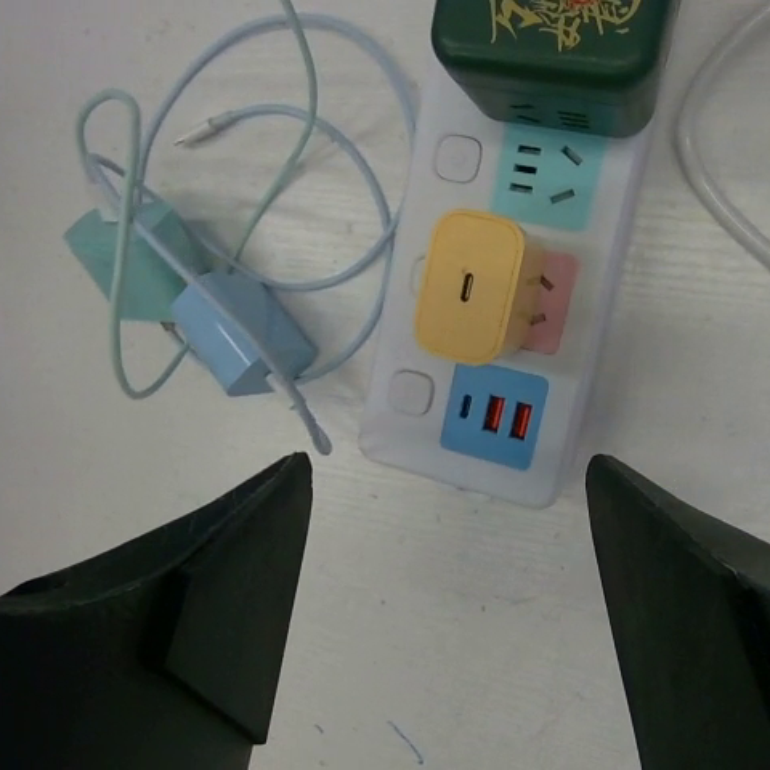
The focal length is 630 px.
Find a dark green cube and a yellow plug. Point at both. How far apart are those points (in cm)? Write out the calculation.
Dark green cube: at (554, 56), depth ≈ 14.5 cm
Yellow plug: at (472, 286), depth ≈ 17.8 cm
Offset in the image plane ≈ 5.1 cm
Depth offset = 17.8 − 14.5 = 3.3 cm
Total distance = √(offset in the image plane² + depth offset²) = √(5.1² + 3.3²) = 6.1 cm
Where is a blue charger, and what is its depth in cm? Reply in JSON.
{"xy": [239, 339], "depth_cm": 24.6}
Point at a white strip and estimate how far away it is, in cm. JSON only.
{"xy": [599, 241], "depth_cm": 20.3}
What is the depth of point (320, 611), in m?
0.288
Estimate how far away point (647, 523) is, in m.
0.103
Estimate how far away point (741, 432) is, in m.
0.228
